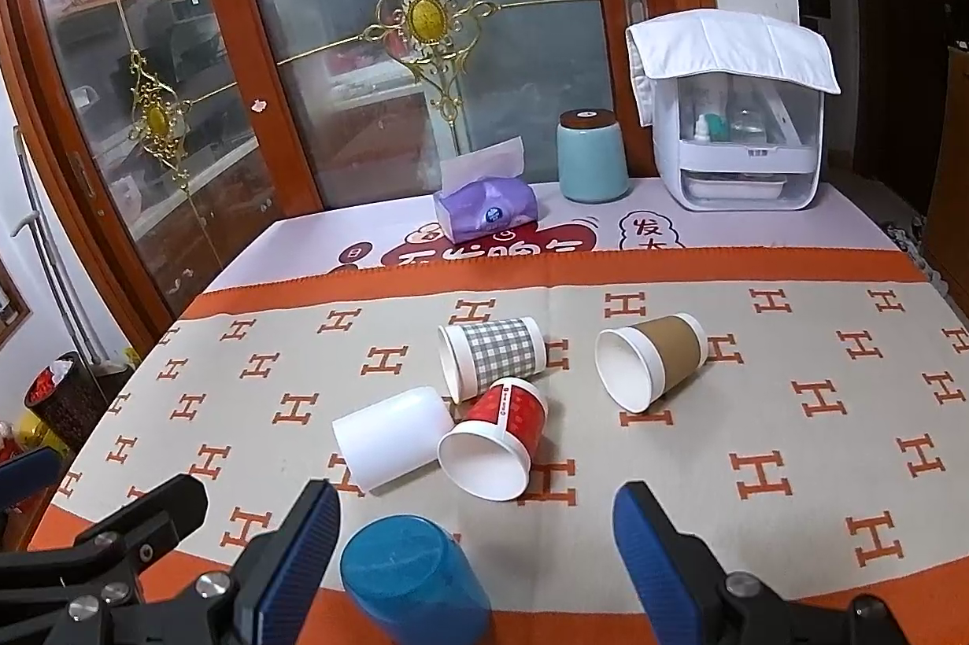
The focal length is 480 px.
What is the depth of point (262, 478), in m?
0.413
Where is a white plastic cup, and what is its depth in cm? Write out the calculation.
Location: (389, 438)
Endpoints: (343, 459), (450, 413)
Span in the image = sqrt((450 - 343)^2 + (459 - 413)^2) = 116 px
Physical span: about 9.0 cm
Depth = focal length * physical span / span in the image = 480 * 9.0 / 116 = 37.2 cm
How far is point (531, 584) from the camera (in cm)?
30.1
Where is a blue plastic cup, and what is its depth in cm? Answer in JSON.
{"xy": [406, 573], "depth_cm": 22.2}
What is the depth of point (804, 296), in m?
0.458
